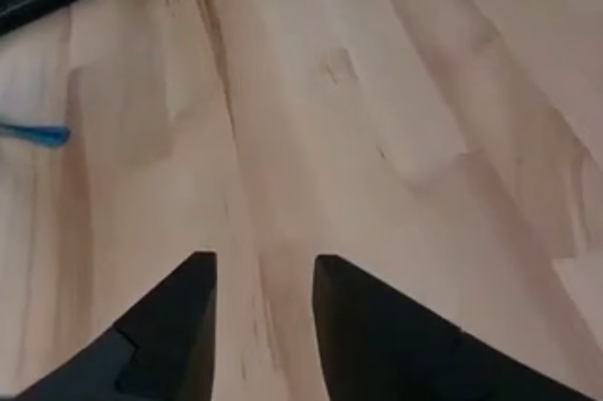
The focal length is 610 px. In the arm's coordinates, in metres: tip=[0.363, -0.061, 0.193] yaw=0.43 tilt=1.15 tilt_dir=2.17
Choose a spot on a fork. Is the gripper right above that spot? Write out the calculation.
Fork: at (23, 132)
Where the gripper would land: below the picture
Error right in the picture ≈ -0.257 m
Error up in the picture ≈ 0.329 m
Picture right, in the arm's axes = (cos(yaw), sin(yaw)) = (cos(0.43), sin(0.43)) = (0.909, 0.417)
Picture up, in the arm's axes = (-sin(yaw), cos(yaw)) = (-0.417, 0.909)
Move = error right × picture right + error up × picture up = -0.257 × (0.909, 0.417) + 0.329 × (-0.417, 0.909) = (-0.371, 0.192) m
Target = tip + move = (0.363, -0.061) + (-0.371, 0.192) = (-0.008, 0.131) m
Length of the move = √((-0.371)² + 0.192²) = 0.418 m
Lined up (within 0.02 m)? 0.418 ≥ 0.02, so no
